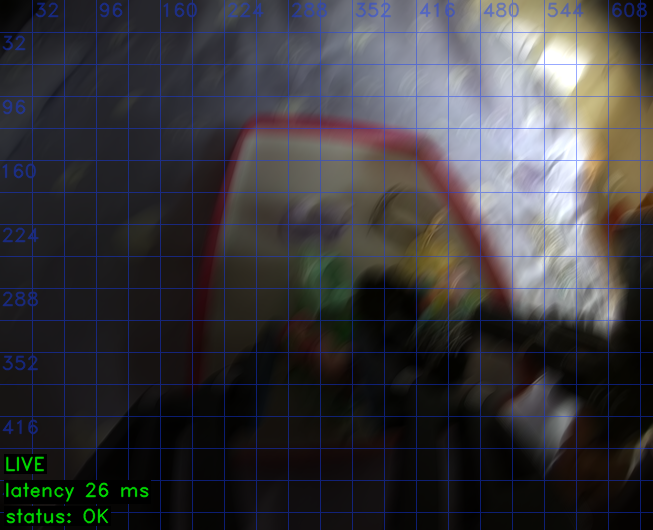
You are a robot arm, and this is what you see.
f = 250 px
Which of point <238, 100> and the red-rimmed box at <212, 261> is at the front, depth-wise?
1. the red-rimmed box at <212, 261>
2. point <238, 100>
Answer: 1. the red-rimmed box at <212, 261>
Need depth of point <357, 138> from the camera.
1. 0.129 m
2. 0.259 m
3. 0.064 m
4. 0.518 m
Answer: 2. 0.259 m
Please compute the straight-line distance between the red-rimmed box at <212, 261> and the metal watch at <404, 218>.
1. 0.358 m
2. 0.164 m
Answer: 2. 0.164 m
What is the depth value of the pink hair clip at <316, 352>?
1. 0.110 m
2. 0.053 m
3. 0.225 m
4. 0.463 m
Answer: 1. 0.110 m
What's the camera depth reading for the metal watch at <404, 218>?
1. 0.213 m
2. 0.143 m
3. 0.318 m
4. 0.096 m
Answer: 1. 0.213 m
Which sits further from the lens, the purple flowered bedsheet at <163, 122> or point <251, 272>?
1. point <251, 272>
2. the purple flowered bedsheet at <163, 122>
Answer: 2. the purple flowered bedsheet at <163, 122>
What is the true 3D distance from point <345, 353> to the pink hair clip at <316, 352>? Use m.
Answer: 0.013 m
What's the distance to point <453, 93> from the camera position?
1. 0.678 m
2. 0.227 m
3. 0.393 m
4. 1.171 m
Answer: 3. 0.393 m
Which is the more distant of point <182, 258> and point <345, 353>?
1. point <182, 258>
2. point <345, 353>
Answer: 1. point <182, 258>
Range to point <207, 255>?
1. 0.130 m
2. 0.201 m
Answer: 1. 0.130 m
